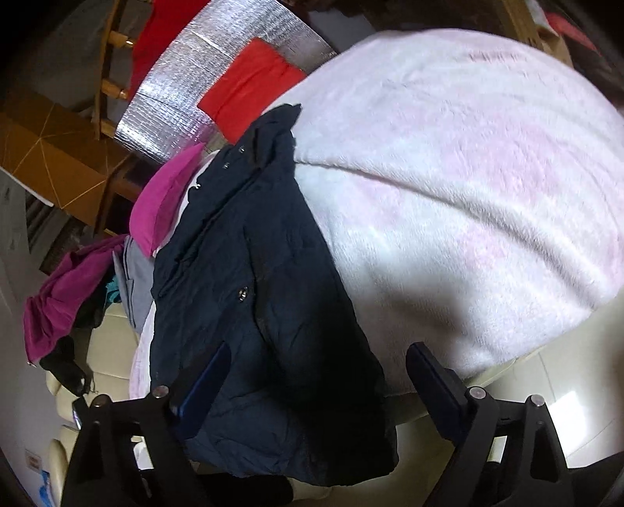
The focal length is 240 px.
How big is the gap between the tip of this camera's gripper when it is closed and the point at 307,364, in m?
0.021

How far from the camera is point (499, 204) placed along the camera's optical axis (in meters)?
0.105

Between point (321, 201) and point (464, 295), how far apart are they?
0.133 metres

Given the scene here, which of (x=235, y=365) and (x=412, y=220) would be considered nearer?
(x=412, y=220)

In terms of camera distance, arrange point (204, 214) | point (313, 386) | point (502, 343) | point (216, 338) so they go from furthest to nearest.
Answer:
point (204, 214)
point (216, 338)
point (313, 386)
point (502, 343)

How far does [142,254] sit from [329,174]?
0.874 m

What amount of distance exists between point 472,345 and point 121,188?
4.280 feet

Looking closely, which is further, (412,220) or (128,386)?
(128,386)

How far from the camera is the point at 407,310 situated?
0.418 feet

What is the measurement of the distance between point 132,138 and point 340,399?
137.6 cm

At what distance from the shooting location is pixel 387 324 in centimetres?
13.2

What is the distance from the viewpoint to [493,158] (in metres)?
0.111

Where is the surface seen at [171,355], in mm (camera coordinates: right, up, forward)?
(-209, -118, 285)

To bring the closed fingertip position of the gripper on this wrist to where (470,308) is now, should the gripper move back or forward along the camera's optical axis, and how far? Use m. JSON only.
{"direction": "back", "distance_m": 0.022}

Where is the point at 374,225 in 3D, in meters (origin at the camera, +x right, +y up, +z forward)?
(0.038, 0.032, 0.152)

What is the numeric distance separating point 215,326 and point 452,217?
8.56 inches

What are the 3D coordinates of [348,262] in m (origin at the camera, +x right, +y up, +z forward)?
(0.021, 0.007, 0.154)

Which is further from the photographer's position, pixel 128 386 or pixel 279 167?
pixel 128 386

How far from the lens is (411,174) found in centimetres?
14.5

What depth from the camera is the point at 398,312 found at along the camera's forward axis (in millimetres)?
130

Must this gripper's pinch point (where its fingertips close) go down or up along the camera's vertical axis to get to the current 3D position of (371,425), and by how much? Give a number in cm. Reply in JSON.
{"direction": "down", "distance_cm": 5.0}

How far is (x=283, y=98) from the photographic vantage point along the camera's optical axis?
1.868 ft

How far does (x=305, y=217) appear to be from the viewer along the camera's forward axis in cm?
18.3

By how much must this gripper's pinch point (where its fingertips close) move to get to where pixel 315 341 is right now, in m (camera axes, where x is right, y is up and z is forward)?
(-0.002, -0.003, 0.009)

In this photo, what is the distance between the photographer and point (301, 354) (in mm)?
141

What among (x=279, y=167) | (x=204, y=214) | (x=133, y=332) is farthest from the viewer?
(x=133, y=332)

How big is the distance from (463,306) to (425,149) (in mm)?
114
